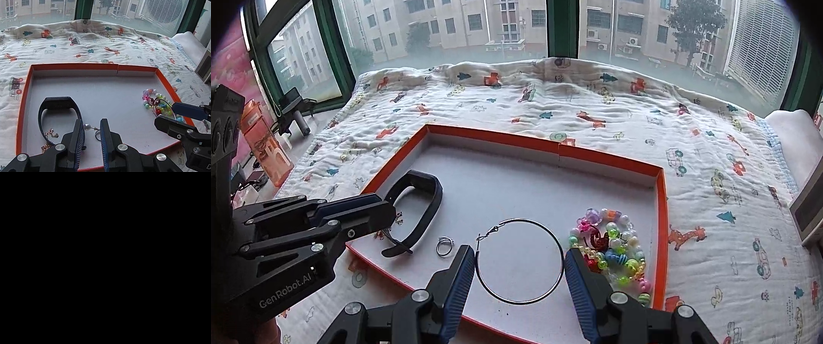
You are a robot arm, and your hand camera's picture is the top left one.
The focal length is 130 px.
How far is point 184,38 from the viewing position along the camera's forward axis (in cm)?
54.7

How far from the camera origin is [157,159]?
64 mm

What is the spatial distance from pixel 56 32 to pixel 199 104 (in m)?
0.49

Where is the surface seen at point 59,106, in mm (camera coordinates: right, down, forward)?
(-72, 32, 188)

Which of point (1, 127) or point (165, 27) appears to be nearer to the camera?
point (1, 127)

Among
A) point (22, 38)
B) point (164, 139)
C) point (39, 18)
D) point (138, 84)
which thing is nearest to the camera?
point (164, 139)

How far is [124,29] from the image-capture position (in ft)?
1.56

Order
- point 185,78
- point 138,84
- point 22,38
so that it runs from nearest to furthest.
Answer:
point 138,84 < point 22,38 < point 185,78

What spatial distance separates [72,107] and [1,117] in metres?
0.13

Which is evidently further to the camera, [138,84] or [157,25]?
[157,25]

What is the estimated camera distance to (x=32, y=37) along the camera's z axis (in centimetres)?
32.3

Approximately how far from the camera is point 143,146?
18.4 cm

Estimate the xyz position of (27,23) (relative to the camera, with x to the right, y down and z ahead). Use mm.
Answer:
(-259, -217, 336)

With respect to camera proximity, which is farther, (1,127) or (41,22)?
(41,22)

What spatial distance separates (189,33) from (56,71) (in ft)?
2.38

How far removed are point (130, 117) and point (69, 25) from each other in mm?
330

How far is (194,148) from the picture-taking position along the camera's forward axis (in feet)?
0.26

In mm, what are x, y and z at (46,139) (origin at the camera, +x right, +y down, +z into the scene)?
(-76, 70, 143)

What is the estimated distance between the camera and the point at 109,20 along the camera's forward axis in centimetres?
46.1

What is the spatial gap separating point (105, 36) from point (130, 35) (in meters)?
0.13

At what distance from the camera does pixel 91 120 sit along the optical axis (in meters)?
0.20

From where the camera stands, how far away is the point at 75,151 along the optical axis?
0.07 meters

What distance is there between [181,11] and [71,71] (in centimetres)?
72.2
